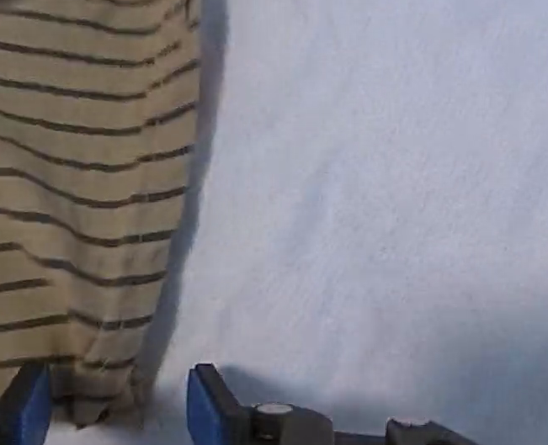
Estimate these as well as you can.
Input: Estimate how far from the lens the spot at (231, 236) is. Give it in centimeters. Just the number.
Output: 19.4
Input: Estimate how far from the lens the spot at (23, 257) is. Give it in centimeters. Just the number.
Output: 14.8
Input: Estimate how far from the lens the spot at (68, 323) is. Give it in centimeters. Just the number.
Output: 15.2
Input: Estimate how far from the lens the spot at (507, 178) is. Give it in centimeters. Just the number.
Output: 18.0
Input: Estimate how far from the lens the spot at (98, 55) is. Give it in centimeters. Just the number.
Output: 16.5
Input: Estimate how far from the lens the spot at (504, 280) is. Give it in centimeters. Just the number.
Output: 17.7
